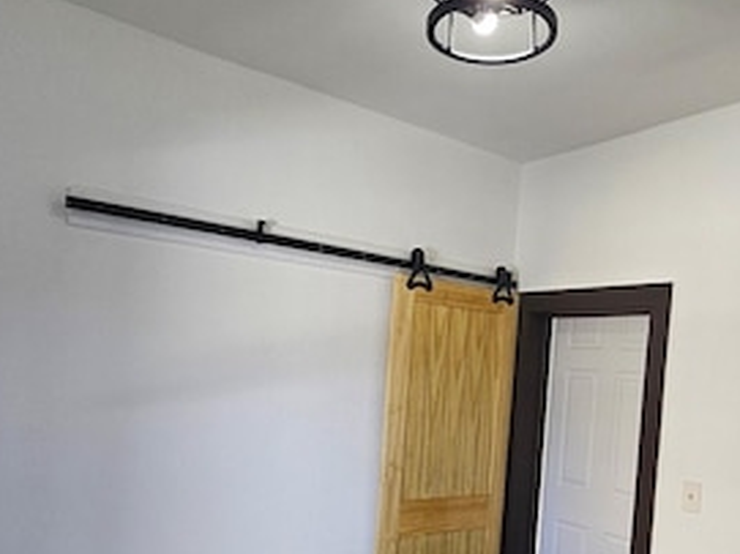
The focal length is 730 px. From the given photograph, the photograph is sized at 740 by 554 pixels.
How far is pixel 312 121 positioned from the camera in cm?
310

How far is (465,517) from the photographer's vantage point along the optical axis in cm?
335

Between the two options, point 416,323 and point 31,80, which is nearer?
point 31,80

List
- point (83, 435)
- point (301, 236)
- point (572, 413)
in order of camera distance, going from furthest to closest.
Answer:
point (572, 413), point (301, 236), point (83, 435)

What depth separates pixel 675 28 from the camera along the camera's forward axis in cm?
226

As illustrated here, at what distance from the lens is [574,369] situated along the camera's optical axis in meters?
3.62

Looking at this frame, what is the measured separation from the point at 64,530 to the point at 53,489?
14cm

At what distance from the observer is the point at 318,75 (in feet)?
9.77

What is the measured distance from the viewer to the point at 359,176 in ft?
10.5

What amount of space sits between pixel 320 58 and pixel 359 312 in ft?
3.19

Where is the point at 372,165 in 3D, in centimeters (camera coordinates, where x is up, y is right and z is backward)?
(45, 4, -325)

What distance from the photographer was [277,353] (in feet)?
9.56

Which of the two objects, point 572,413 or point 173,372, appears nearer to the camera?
point 173,372

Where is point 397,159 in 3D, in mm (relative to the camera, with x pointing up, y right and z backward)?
(484, 148, -3319)

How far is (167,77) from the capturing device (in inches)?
110

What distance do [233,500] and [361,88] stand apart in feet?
5.49

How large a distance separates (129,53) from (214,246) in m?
0.67

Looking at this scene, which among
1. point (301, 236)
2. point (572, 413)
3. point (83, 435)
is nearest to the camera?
point (83, 435)

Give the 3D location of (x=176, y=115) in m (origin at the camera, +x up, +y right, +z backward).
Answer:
(0.53, -0.64, -2.81)

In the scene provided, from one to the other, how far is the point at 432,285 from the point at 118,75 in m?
1.42

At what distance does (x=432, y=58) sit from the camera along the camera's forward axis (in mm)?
2697

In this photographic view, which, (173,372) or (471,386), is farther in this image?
(471,386)

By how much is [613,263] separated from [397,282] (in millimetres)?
955
